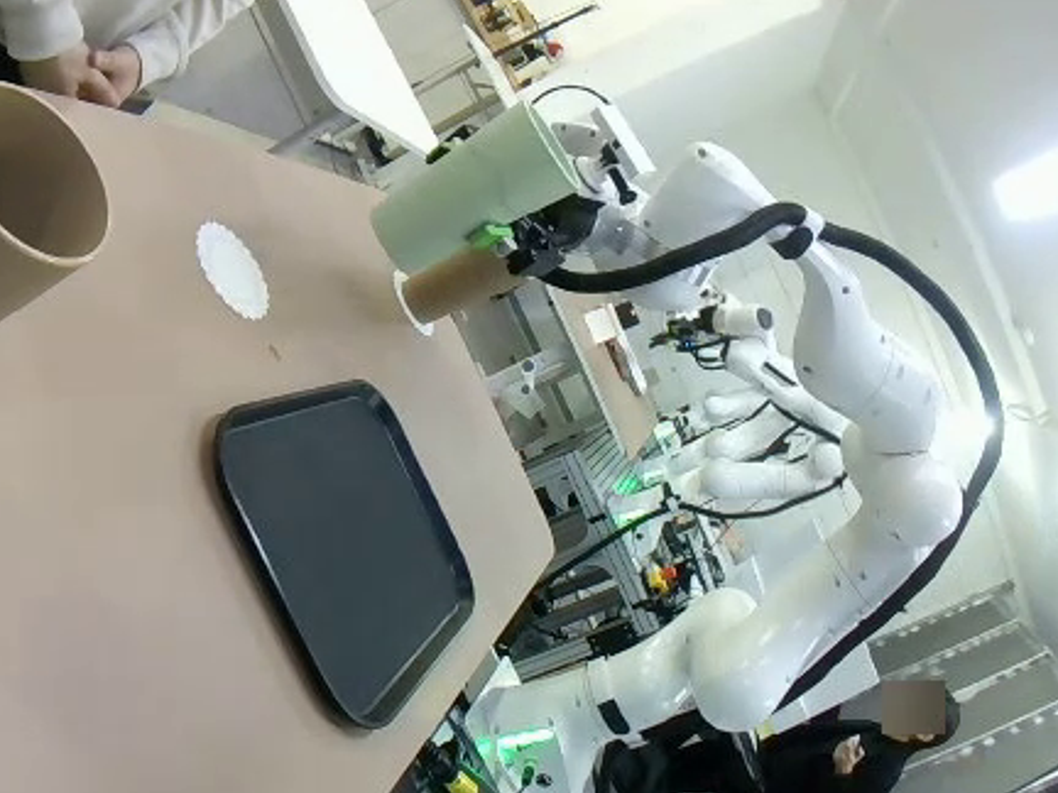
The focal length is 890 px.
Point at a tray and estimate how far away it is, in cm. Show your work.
Pixel: (344, 544)
Edge pixels: (279, 397), (417, 684)
Span in pixels = sqrt((417 - 279)^2 + (684 - 397)^2) = 318 px
True span ≈ 26.5 cm
Distance from the camera = focal length * true span / span in pixels = 890 * 26.5 / 318 = 74.2 cm
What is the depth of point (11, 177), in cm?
31.9
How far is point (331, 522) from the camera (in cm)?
72.1
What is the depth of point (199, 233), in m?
0.699
